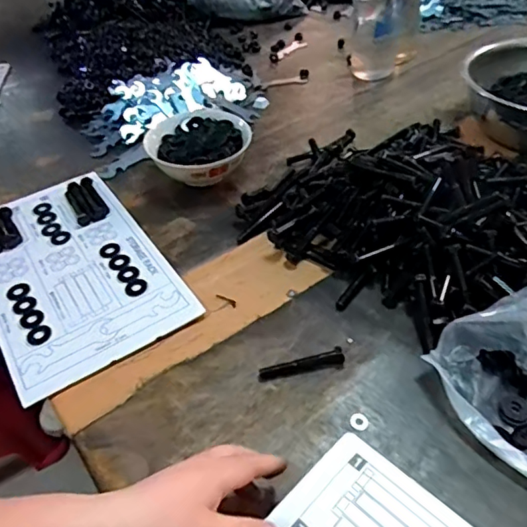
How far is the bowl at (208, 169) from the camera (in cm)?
70.8
